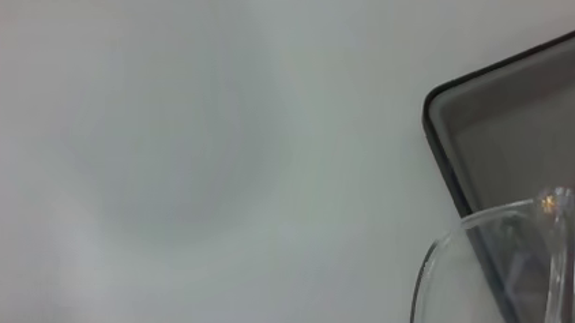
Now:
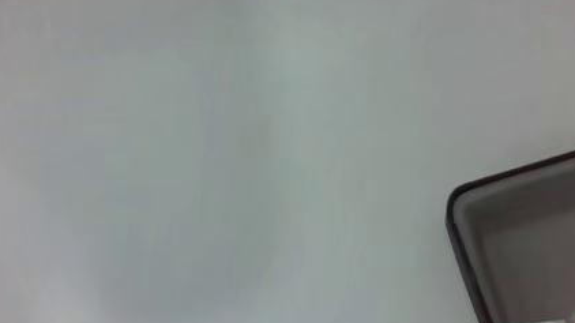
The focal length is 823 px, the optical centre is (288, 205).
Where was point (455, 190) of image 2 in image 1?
[431, 92]
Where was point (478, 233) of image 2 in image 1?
[453, 130]
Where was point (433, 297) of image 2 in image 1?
[416, 191]
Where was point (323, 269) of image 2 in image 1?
[315, 174]
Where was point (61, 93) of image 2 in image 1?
[52, 29]
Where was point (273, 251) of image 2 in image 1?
[268, 162]
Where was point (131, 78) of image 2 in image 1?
[117, 10]
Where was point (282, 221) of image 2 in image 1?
[274, 134]
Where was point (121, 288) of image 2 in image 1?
[132, 207]
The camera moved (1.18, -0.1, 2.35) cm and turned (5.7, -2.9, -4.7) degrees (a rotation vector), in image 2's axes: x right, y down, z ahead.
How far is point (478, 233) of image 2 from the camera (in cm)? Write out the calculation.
Same point in image 1: (453, 130)
Lens distortion: small
Without the rotation = (453, 130) rotated by (-5.7, 2.9, 4.7) degrees = (498, 227)
Shift in x = 498 - 478 = 20 px
Pixels from centre = 498 - 288 = 210 px
Depth = (focal length × move right - pixels from centre × move ahead) / shift = (823 × 1.18 - 210 × 2.35) / 20 = (971.14 - 493.5) / 20 = 477.64 / 20 = 23.9 cm
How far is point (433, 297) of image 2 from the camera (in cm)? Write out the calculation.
Same point in image 1: (416, 191)
Lens distortion: small
Without the rotation = (416, 191) rotated by (-5.7, 2.9, 4.7) degrees = (457, 286)
Shift in x = 457 - 433 = 24 px
Pixels from centre = 457 - 288 = 169 px
Depth = (focal length × move right - pixels from centre × move ahead) / shift = (823 × 1.18 - 169 × 2.35) / 24 = (971.14 - 397.15) / 24 = 573.99 / 24 = 23.9 cm
